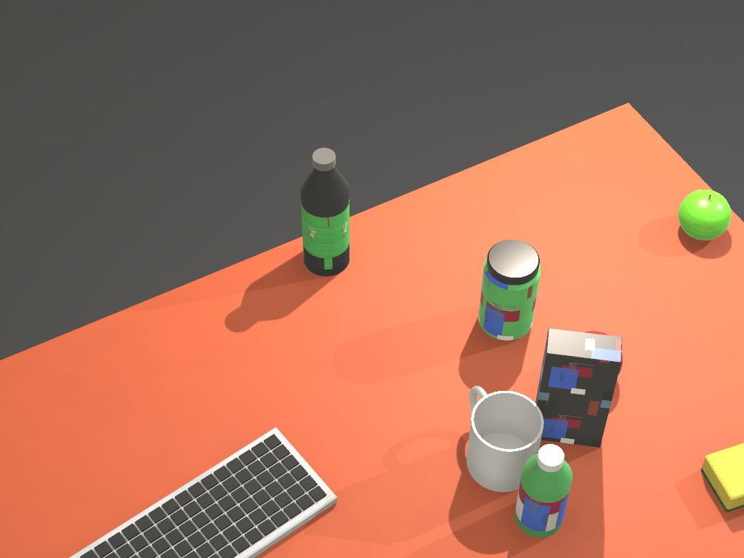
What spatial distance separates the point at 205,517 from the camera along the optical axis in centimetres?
169.7

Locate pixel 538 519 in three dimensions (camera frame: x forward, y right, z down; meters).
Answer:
(1.670, 0.199, 0.287)

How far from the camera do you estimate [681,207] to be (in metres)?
1.987

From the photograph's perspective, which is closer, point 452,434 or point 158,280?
point 452,434

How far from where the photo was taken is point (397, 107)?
3141 mm

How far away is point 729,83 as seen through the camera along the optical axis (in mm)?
3201

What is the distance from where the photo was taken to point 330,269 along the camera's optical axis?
1.947 m

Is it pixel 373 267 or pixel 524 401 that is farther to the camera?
pixel 373 267

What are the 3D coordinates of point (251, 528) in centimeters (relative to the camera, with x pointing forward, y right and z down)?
(169.1, -14.5, 30.1)

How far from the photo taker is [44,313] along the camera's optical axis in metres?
2.765

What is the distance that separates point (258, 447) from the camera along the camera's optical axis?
69.29 inches

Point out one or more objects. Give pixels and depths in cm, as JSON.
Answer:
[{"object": "box", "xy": [577, 385], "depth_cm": 168.8}, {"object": "mug", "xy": [503, 431], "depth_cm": 178.9}]

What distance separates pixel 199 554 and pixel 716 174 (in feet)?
5.711

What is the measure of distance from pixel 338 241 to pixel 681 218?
49.0 centimetres

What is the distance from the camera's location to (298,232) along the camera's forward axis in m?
2.904

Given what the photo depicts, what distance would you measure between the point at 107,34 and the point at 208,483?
1816mm

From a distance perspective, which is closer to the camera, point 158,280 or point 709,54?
point 158,280

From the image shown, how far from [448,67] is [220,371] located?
154.9cm
